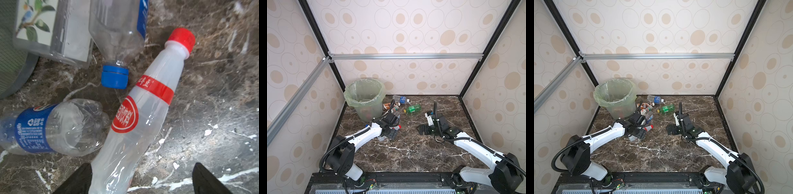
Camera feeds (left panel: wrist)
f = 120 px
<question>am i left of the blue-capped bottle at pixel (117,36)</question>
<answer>no</answer>
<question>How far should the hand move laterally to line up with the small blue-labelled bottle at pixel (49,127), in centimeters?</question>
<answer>That's 9.3 cm to the left.</answer>
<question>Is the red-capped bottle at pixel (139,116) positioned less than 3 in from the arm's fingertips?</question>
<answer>yes</answer>
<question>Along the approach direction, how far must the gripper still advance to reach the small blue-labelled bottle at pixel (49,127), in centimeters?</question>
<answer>3.5 cm along the approach axis.</answer>
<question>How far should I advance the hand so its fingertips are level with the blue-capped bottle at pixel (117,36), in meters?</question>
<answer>Something like 0.063 m.</answer>
